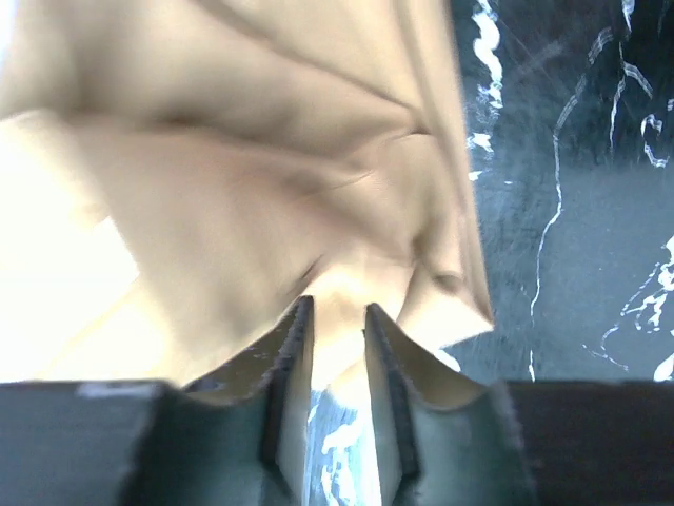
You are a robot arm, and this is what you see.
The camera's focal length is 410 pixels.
Is the cloth located at (262, 158) on the gripper's line, within 2 centimeters? Answer yes or no. -> no
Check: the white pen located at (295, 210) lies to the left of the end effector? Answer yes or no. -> I can't spot any white pen.
